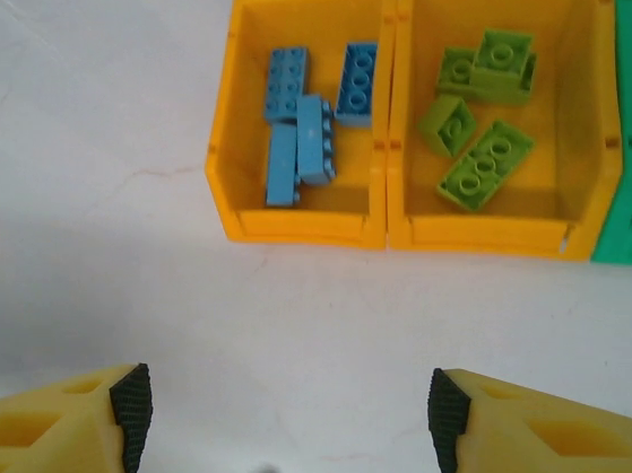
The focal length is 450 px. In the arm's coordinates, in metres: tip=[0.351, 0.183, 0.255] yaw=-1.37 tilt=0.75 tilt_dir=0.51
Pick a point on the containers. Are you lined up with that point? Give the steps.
Containers: at (303, 227)
Spot straight below the gripper: (380, 354)
Gap right in the picture ≈ -0.048 m
Gap up in the picture ≈ 0.087 m
Picture right, in the arm's axes = (cos(yaw), sin(yaw)) = (cos(-1.37), sin(-1.37)) = (0.199, -0.980)
Picture up, in the arm's axes = (-sin(yaw), cos(yaw)) = (0.980, 0.199)
Move = gap right · picture right + gap up · picture up = -0.048 · (0.199, -0.980) + 0.087 · (0.980, 0.199) = (0.076, 0.064) m
Target = tip + move = (0.351, 0.183) + (0.076, 0.064) = (0.427, 0.247) m
Length of the move = √(0.076² + 0.064²) = 0.099 m
Lined up (within 0.02 m)? 0.099 ≥ 0.02, so no
